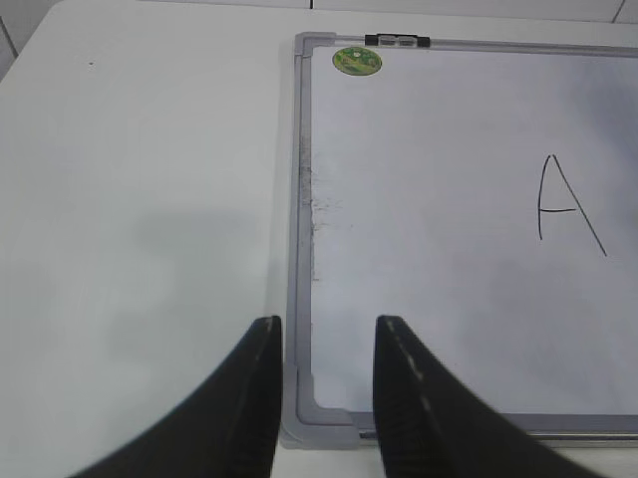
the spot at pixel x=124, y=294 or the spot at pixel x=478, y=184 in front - The spot at pixel x=124, y=294.
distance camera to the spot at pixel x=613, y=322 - 36 cm.
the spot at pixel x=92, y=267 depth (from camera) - 37 cm.
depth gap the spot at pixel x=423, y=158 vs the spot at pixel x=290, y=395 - 14 cm.
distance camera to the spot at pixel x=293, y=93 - 52 cm.
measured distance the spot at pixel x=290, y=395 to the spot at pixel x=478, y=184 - 25 cm.
